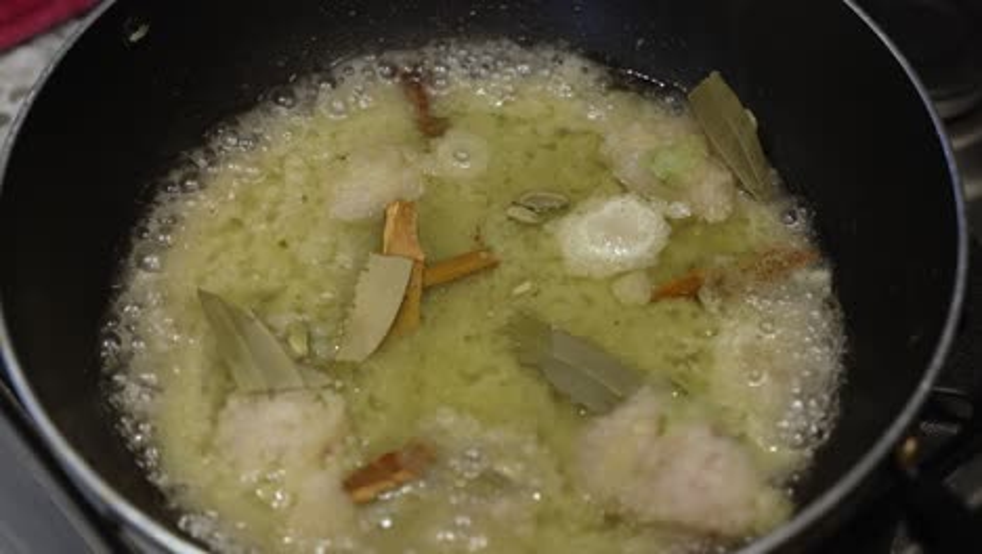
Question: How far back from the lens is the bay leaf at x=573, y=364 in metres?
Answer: 0.501

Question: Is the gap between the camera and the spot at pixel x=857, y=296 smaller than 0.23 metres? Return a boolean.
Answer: False

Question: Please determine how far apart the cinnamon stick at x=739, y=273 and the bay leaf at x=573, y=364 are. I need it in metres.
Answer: 0.063

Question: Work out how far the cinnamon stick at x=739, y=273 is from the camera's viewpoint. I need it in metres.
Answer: 0.527

